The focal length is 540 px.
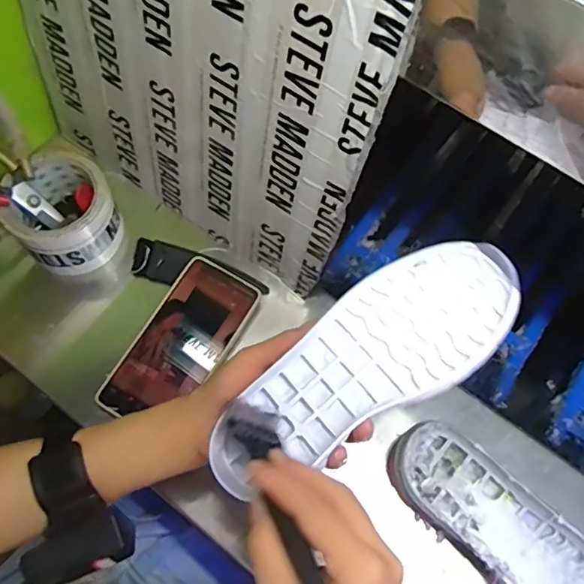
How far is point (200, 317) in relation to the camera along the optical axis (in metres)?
0.510

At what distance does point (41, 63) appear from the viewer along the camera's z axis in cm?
51.7

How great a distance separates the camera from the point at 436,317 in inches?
14.31

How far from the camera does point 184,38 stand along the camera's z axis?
1.250 feet

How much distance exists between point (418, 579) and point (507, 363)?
0.236m

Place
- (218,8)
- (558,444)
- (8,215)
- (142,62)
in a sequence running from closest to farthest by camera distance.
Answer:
1. (218,8)
2. (142,62)
3. (8,215)
4. (558,444)

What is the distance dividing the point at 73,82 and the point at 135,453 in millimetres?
348

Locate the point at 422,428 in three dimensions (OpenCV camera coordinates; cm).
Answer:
(11.2, 11.8, 46.0)

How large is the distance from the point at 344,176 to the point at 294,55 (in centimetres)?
8.7

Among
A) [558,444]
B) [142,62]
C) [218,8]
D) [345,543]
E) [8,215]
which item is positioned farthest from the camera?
[558,444]

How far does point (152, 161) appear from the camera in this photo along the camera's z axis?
52.3 cm

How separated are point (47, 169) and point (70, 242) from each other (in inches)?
3.44

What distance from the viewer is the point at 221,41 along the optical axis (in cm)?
36.2

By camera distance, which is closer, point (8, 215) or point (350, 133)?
point (350, 133)

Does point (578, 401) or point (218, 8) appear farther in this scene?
point (578, 401)

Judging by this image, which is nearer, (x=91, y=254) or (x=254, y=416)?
(x=254, y=416)

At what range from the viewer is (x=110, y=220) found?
20.15 inches

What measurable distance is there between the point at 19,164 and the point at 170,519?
39.1 centimetres

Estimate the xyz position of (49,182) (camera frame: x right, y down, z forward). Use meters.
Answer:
(-0.241, -0.108, 0.532)

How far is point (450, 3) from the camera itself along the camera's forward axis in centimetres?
58.1

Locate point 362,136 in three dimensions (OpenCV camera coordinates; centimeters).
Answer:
(4.5, -9.9, 34.2)

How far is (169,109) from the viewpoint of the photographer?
0.449 metres

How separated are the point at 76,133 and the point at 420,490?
0.496 metres
